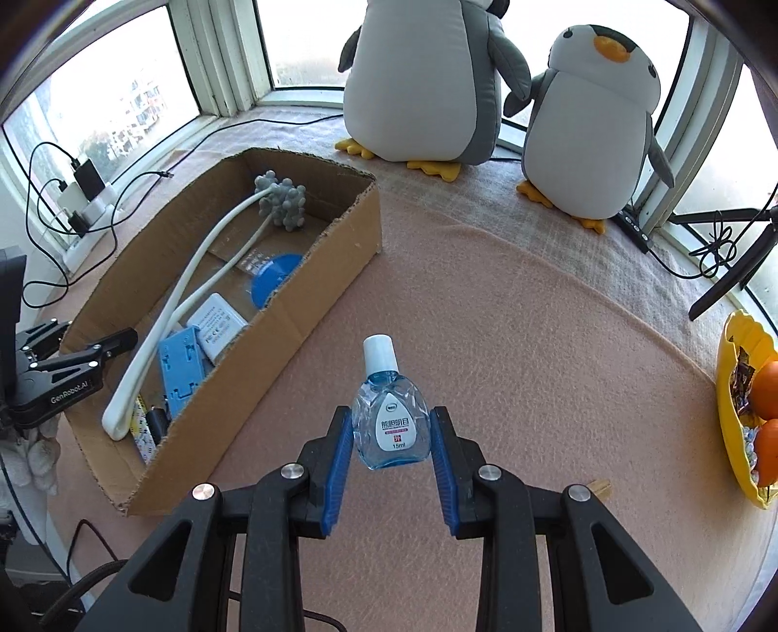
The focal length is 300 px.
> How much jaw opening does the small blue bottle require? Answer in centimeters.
2.8 centimetres
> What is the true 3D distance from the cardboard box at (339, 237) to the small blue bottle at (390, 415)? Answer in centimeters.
10.4 centimetres
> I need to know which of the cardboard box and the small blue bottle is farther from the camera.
the cardboard box
